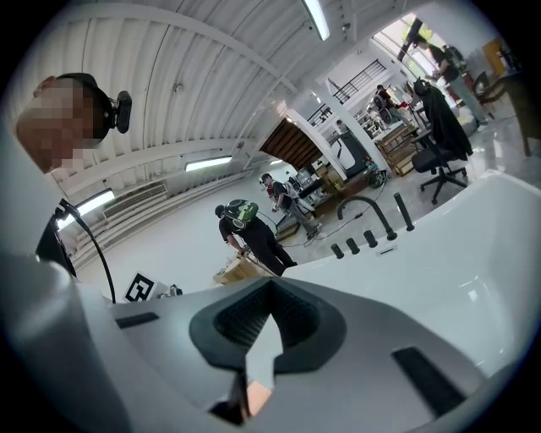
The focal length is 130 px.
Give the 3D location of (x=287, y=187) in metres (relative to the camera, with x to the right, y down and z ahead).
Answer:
(0.340, -0.553, 2.397)

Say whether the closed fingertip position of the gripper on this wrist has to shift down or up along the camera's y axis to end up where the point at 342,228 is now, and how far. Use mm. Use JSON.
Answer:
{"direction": "down", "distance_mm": 148}

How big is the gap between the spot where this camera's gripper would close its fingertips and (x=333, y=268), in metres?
0.667

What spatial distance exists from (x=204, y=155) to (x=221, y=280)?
262.6 centimetres

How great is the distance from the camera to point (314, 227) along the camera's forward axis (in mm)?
2387

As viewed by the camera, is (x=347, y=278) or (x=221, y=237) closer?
(x=347, y=278)

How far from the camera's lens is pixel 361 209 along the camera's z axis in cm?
188.6

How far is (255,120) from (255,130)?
38.1cm

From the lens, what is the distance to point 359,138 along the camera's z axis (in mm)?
2035

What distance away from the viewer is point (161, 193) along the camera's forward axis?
202.3 centimetres

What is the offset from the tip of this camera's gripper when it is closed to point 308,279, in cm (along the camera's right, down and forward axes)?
(23.2, 32.2, 58.7)

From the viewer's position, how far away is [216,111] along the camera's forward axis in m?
1.662

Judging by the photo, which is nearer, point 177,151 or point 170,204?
point 177,151

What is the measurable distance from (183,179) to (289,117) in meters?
3.015

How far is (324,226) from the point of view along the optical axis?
244.2 centimetres

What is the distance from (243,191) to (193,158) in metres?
2.102

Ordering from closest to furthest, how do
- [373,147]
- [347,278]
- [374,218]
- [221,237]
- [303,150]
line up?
[347,278] < [374,218] < [373,147] < [221,237] < [303,150]

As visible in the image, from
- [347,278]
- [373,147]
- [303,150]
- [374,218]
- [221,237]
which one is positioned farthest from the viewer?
[303,150]

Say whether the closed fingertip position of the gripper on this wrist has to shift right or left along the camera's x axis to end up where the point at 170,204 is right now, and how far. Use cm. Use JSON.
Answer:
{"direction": "left", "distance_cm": 214.9}

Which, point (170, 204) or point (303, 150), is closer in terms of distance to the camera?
point (170, 204)

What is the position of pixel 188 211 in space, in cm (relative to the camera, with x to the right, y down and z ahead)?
(-208.7, -13.0, 292.3)

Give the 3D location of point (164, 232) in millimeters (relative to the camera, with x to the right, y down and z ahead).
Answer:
(-2376, 361, 2380)

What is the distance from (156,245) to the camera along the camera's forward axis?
216.4 cm

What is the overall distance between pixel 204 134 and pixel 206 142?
0.511ft

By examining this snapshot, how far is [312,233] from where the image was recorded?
236.0cm

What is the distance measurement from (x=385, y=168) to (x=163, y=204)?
4.598 metres

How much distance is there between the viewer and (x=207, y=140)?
6.881ft
